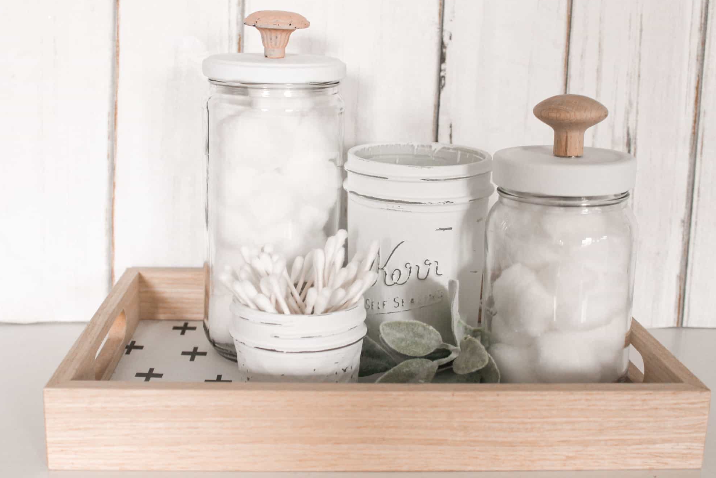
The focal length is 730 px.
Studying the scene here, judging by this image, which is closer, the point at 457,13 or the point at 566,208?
the point at 566,208

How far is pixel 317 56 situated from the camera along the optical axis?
61 centimetres

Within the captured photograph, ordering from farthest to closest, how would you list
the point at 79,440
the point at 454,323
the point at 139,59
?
the point at 139,59
the point at 454,323
the point at 79,440

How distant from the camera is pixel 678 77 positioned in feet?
2.39

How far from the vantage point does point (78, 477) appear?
46 centimetres

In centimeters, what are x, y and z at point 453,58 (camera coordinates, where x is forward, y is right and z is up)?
(72, 9, 18)

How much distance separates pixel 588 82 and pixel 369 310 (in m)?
0.33

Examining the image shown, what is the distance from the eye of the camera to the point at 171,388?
0.45 metres

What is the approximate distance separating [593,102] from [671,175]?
0.30m

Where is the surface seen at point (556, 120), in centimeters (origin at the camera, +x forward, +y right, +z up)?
(50, 14, 8)

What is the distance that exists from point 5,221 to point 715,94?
72 centimetres

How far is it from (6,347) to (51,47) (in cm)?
29

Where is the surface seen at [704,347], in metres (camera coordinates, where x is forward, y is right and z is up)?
(0.73, 0.34, -0.11)

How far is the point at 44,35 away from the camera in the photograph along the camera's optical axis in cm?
70

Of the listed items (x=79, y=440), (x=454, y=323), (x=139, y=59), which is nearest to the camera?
(x=79, y=440)

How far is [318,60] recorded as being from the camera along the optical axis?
58 cm

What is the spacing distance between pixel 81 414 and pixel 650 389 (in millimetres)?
359

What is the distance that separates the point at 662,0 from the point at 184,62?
1.53 feet

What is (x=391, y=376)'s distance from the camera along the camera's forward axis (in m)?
0.52

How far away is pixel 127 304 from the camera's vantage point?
2.20 ft

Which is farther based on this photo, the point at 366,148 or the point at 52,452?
the point at 366,148

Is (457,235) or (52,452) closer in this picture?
(52,452)

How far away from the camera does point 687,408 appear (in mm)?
469
